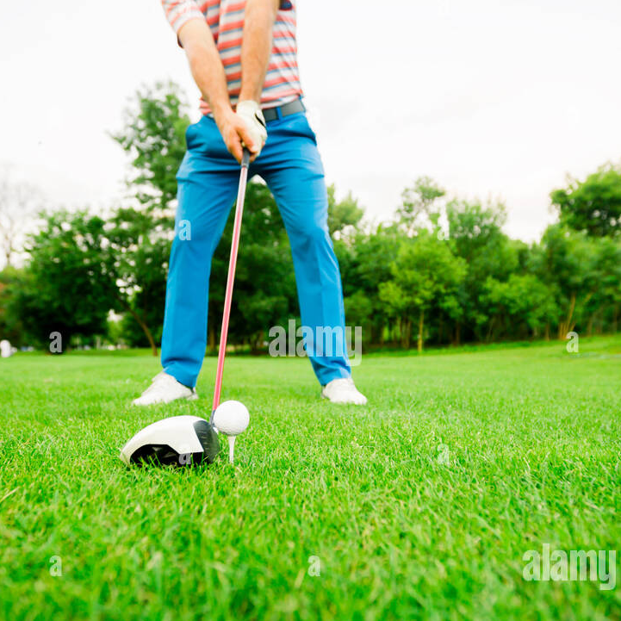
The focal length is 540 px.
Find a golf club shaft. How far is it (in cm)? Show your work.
Pixel: (230, 280)
Edge pixels: (213, 419), (246, 150)
Size in the image = sqrt((246 - 213)^2 + (419 - 150)^2) = 271 px
Real size ≈ 81.5 cm
Depth = focal length * real size / size in the image = 540 * 81.5 / 271 = 162.4 cm
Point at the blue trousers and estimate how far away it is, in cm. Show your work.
Pixel: (209, 223)
Edge pixels: (193, 384), (270, 121)
Size in the image = sqrt((270 - 193)^2 + (384 - 121)^2) = 274 px
Real size ≈ 109.8 cm
Depth = focal length * real size / size in the image = 540 * 109.8 / 274 = 216.4 cm
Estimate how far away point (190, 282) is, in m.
2.15
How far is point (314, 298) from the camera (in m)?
2.23
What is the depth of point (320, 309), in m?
2.22
